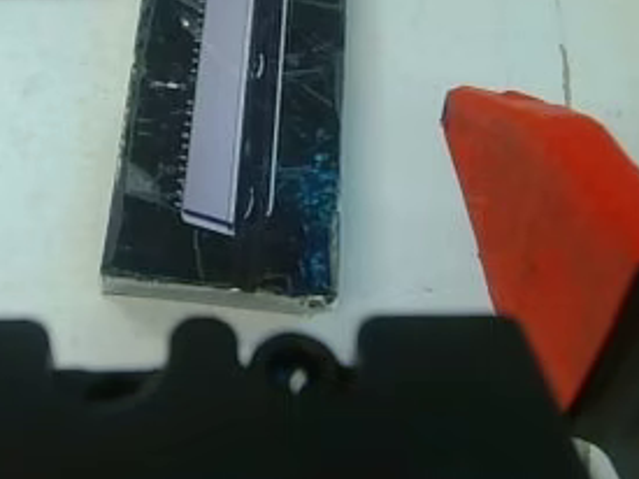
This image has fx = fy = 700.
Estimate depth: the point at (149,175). It's roughly 15.4 cm from the lens.
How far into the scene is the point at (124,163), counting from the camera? The depth is 15.3 cm.
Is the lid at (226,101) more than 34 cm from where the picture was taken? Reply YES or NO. NO
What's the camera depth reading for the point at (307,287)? Roughly 15.8 cm.
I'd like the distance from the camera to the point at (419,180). Maybe 20.1 cm.
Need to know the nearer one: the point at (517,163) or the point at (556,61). The point at (517,163).
